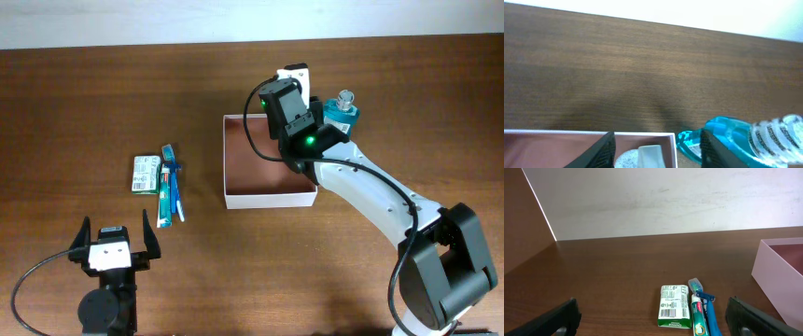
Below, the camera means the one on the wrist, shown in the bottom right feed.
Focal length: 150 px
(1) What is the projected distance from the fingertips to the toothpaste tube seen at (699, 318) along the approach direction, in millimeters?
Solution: 108 mm
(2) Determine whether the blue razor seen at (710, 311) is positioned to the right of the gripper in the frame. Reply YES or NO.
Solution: YES
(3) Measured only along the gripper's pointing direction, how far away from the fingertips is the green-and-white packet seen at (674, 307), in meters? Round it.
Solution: 0.12 m
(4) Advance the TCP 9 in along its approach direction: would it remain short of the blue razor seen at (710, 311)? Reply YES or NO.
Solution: NO
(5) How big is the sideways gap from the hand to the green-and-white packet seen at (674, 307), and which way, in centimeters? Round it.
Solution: right by 4 cm
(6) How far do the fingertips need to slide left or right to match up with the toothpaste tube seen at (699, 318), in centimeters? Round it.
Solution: right by 8 cm
